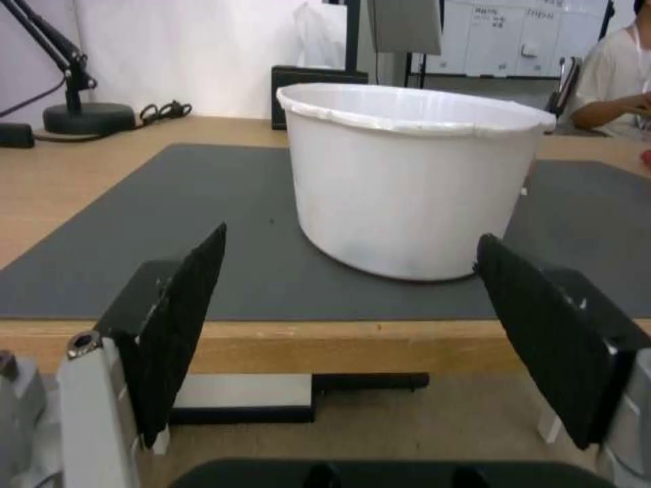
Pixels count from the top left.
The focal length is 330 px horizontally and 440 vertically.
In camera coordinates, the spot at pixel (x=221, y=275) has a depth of 257 millimeters.
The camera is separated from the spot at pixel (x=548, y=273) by 94 millimeters.
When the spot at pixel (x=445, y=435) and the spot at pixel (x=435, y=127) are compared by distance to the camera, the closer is the spot at pixel (x=435, y=127).
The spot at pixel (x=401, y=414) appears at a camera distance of 1179 millimeters.
